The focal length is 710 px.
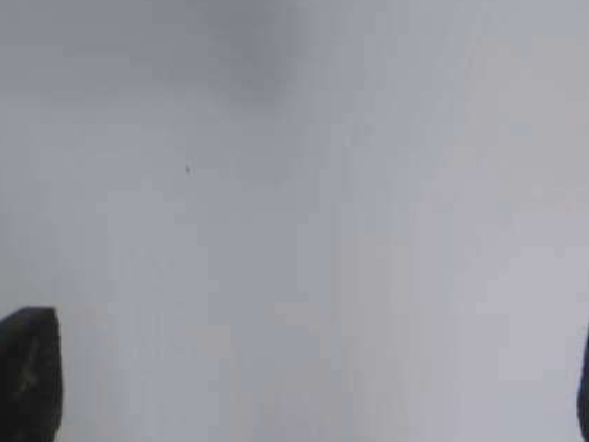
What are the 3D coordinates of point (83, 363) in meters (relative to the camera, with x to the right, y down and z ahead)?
(-0.091, 0.061, 0.320)

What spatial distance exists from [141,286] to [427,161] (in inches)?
5.29

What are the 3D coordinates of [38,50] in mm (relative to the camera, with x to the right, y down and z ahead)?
(-107, -71, 301)

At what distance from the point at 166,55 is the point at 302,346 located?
139 mm

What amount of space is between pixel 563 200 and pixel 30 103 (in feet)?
0.754

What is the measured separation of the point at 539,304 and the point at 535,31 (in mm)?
118

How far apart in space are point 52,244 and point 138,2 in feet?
0.359

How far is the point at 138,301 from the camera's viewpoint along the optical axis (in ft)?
1.031

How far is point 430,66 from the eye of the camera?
297 mm

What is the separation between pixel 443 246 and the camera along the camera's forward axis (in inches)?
12.18

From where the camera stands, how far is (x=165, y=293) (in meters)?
0.314

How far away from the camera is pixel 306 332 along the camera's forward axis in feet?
1.034

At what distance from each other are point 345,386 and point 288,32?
0.513 ft

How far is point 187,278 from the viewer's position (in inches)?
12.31

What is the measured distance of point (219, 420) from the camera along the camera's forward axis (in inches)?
12.73

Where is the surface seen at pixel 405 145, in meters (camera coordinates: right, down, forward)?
(0.048, -0.032, 0.303)

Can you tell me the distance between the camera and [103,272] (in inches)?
12.31

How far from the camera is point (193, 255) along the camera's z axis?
0.312m
